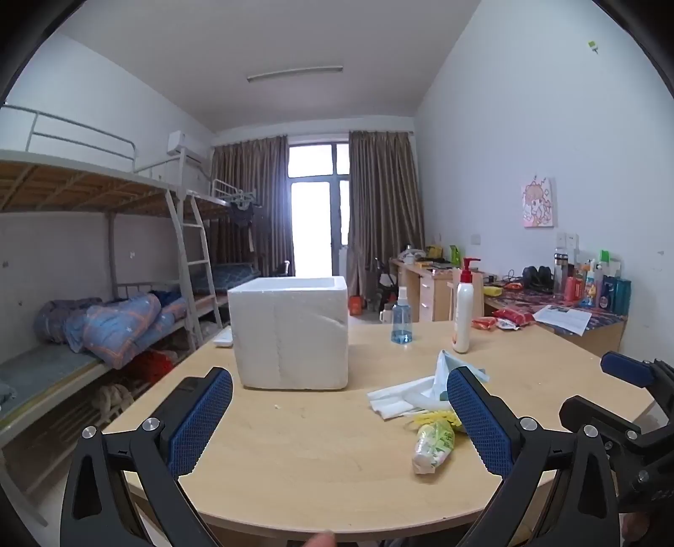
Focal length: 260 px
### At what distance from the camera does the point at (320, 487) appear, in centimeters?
20.1 centimeters

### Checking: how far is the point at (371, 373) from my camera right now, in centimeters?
44.4 centimeters

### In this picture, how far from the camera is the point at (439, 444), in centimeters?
21.7 centimeters

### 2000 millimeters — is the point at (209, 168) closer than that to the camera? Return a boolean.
false

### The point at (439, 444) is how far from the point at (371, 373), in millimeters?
232 millimeters

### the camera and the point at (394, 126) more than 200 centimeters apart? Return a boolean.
true

